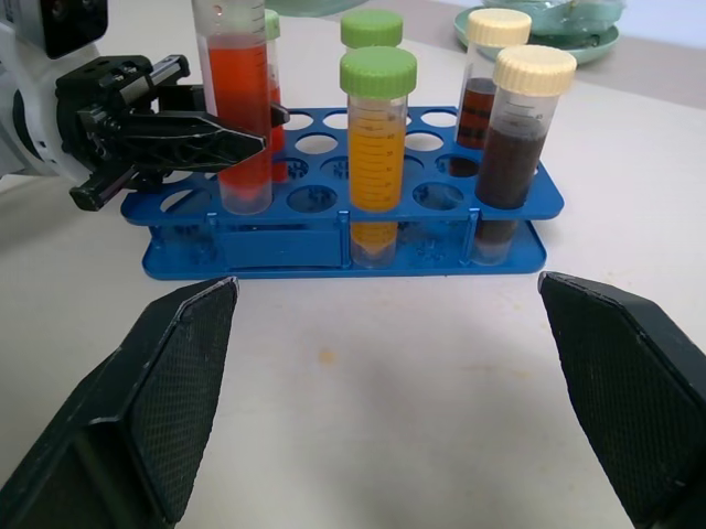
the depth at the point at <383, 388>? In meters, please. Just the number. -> 0.20
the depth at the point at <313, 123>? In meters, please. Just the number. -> 0.31
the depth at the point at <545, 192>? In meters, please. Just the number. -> 0.25
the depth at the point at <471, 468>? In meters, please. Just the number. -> 0.17
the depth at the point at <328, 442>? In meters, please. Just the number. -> 0.18
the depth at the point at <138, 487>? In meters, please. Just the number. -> 0.06
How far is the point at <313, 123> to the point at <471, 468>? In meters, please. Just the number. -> 0.24
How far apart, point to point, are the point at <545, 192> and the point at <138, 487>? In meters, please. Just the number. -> 0.24
